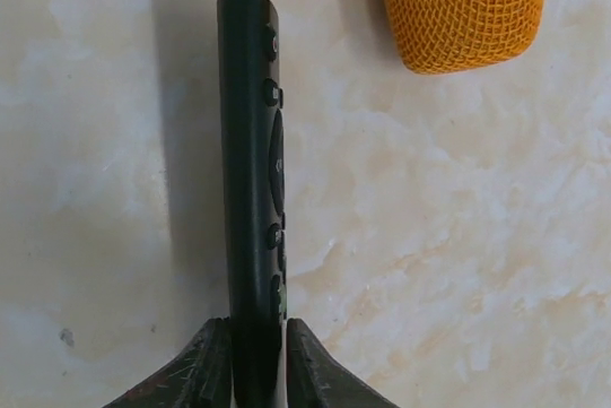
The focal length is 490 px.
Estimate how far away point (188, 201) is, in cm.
15.1
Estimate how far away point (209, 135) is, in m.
0.149
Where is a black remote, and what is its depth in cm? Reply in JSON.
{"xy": [249, 156], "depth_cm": 12.3}
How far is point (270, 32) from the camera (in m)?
0.120
